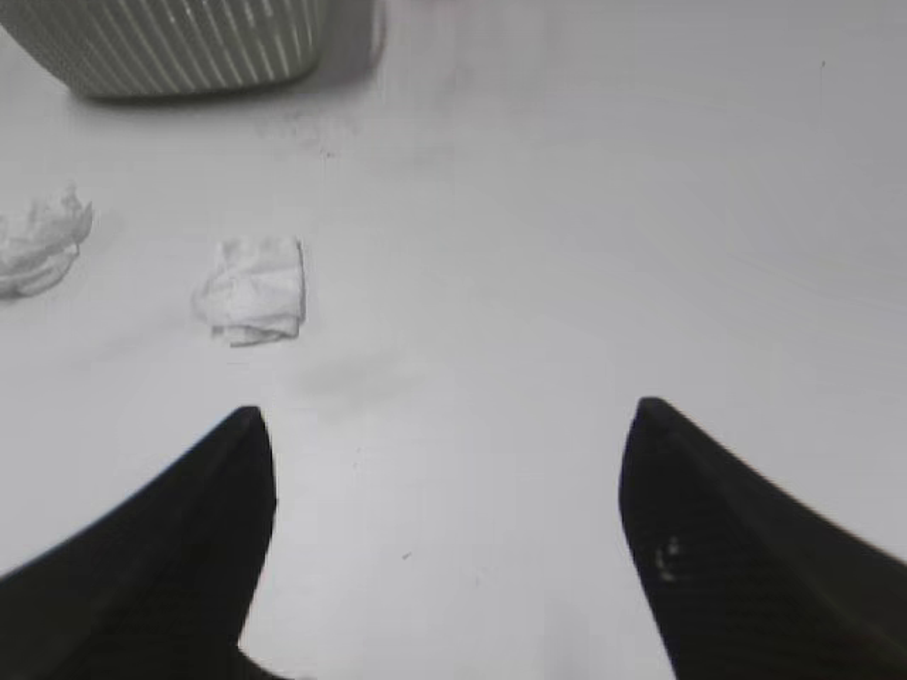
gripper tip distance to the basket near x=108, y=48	40.1 cm.
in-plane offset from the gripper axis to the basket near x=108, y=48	Left 19.5 cm; up 4.5 cm.
